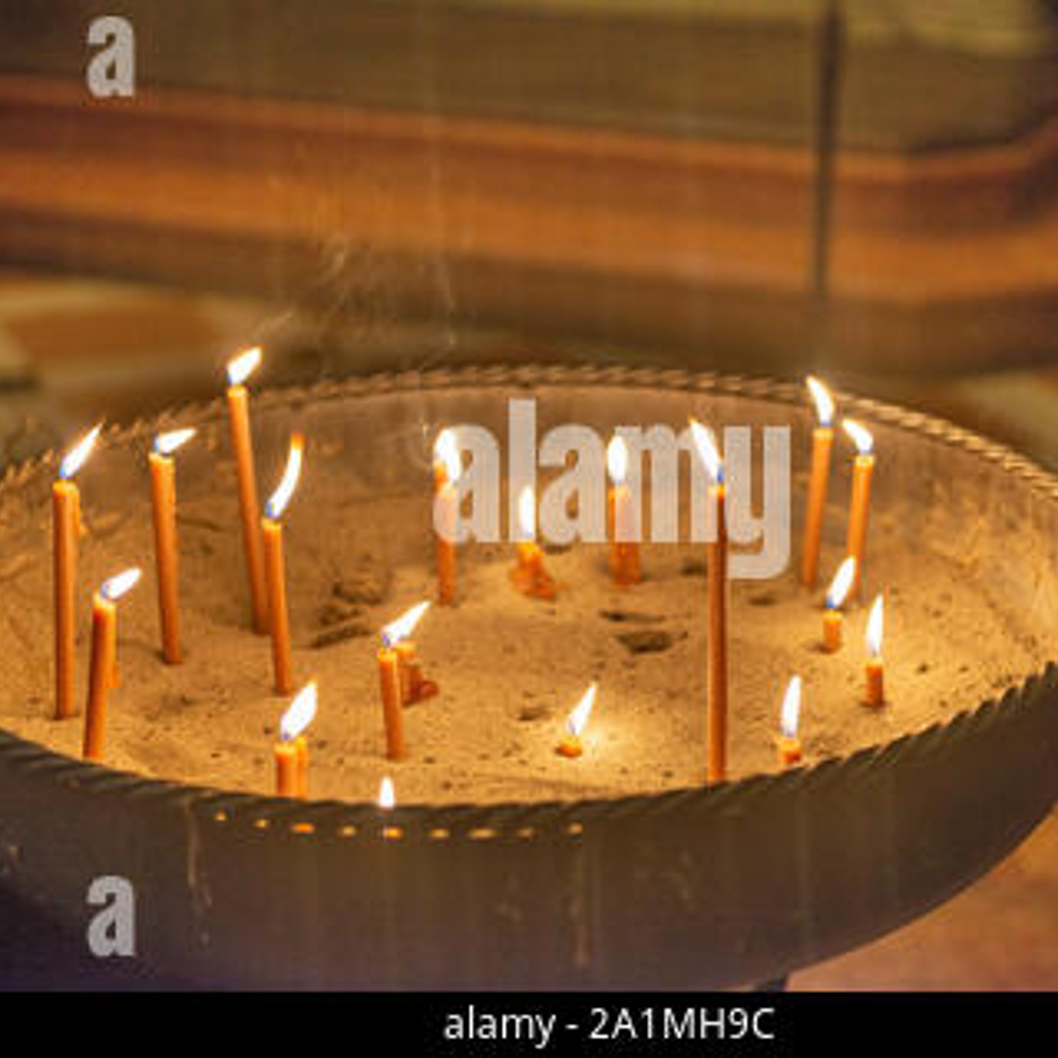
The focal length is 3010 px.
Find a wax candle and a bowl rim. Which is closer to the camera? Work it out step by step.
Wax candle: pixel (715, 610), depth ≈ 132.1 cm
Bowl rim: pixel (514, 811), depth ≈ 115.3 cm
Depths: 115.3 < 132.1
Closer: bowl rim
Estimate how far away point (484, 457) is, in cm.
170.5
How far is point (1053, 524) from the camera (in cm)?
149.4
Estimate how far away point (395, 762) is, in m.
1.371
